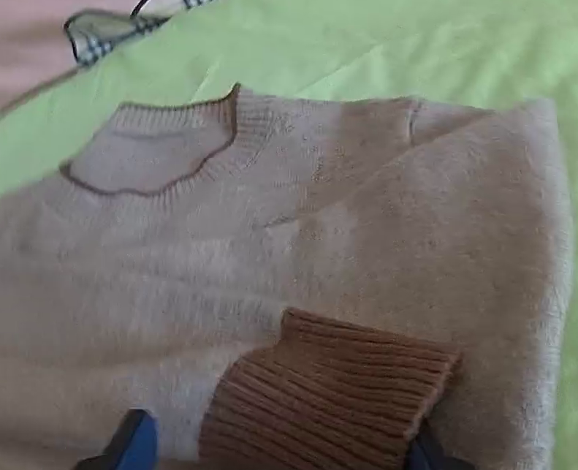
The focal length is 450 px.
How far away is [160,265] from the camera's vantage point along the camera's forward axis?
22.4 centimetres

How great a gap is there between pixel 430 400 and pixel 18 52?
583mm

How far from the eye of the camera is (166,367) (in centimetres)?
15.6

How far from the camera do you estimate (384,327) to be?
6.08 inches

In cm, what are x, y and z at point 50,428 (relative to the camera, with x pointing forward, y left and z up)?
(15.8, 10.1, -7.9)

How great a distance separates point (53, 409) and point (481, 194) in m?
0.195

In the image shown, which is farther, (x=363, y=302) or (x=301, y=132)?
(x=301, y=132)

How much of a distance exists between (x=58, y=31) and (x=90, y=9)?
55 millimetres

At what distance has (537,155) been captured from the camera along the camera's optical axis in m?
0.160

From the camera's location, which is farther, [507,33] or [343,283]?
[507,33]

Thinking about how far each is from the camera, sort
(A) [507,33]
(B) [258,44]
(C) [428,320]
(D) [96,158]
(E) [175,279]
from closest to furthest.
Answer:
(C) [428,320] → (E) [175,279] → (A) [507,33] → (D) [96,158] → (B) [258,44]

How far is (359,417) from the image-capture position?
114mm

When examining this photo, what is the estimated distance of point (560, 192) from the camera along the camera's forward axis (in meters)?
0.146

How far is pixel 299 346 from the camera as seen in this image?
151 millimetres

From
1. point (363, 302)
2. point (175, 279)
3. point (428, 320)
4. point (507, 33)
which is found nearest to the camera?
point (428, 320)

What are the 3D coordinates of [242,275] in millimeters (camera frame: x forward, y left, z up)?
(207, 21, -19)

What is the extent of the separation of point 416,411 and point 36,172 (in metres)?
0.393

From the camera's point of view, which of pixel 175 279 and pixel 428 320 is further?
pixel 175 279

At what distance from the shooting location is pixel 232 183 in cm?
25.4

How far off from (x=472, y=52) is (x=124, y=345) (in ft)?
0.823

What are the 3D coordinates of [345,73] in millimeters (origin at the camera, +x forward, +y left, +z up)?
(281, -37, 106)

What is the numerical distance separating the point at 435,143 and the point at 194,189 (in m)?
0.140

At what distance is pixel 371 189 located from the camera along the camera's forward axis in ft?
0.665
